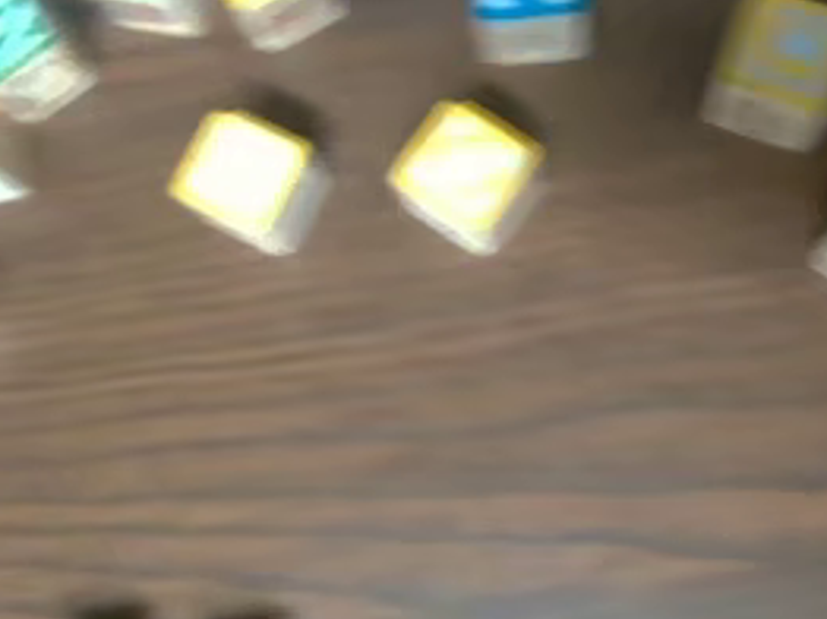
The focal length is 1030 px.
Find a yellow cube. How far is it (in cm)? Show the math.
Position in the image: (459, 175)
Edges: (432, 227), (506, 124)
Apparent size = sqrt((506 - 432)**2 + (227 - 124)**2) = 127 px
Actual size ~ 3.6 cm
Distance = focal length * actual size / apparent size = 1030 * 3.6 / 127 = 29.2 cm
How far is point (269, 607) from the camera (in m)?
0.326
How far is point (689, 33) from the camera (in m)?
0.320
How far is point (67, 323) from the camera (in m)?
0.347
